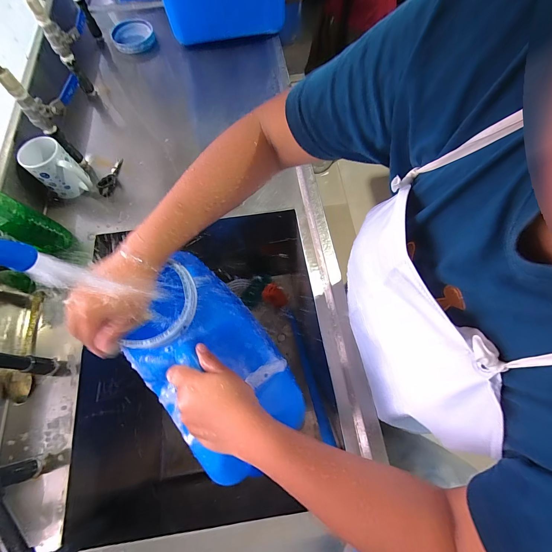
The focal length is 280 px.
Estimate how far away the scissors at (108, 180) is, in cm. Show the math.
Edges: (123, 160), (97, 188)
Actual span across the view: about 8.6 cm
Apparent span = sqrt((123 - 97)^2 + (188 - 160)^2) = 38 px
Distance = focal length * actual span / apparent span = 280 * 8.6 / 38 = 63.4 cm
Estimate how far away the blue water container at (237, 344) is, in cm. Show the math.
Edges: (177, 251), (300, 429)
Actual span across the view: about 29.7 cm
Apparent span = sqrt((300 - 177)^2 + (429 - 251)^2) = 216 px
Distance = focal length * actual span / apparent span = 280 * 29.7 / 216 = 38.5 cm
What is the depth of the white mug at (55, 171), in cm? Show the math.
Edges: (26, 141), (80, 195)
Actual span across the view: about 15.9 cm
Apparent span = sqrt((80 - 26)^2 + (195 - 141)^2) = 76 px
Distance = focal length * actual span / apparent span = 280 * 15.9 / 76 = 58.6 cm
